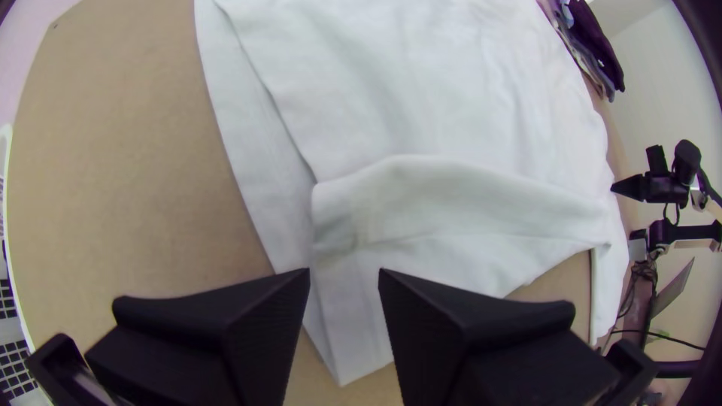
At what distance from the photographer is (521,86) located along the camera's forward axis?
205mm

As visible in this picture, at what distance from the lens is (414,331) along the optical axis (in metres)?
0.068

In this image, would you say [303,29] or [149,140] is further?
[303,29]

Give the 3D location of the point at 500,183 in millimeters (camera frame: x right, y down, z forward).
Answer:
(106, -17, 152)

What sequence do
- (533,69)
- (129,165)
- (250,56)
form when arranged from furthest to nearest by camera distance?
1. (533,69)
2. (250,56)
3. (129,165)

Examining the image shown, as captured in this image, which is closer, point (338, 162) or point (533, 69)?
point (338, 162)

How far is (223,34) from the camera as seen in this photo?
0.453 feet

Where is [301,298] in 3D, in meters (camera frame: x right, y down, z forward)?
(-0.016, 0.036, 0.099)

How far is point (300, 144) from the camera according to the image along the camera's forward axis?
0.455 feet

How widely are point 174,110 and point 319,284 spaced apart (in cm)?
13.2

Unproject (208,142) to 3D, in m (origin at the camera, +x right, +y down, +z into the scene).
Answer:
(-0.074, -0.036, 0.127)

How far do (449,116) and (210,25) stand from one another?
187 millimetres

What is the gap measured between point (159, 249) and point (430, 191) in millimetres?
153

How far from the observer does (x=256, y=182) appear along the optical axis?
131mm

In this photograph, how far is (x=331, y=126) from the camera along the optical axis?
0.143 m

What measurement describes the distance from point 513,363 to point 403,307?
43mm

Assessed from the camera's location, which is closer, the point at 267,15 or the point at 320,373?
the point at 320,373

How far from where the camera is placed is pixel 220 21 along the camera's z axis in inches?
5.48

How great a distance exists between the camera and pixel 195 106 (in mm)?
127

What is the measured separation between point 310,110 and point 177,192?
0.289ft

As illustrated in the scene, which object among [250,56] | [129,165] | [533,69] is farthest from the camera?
[533,69]

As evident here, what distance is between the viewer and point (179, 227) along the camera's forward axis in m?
0.116

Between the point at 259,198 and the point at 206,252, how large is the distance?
0.040 meters
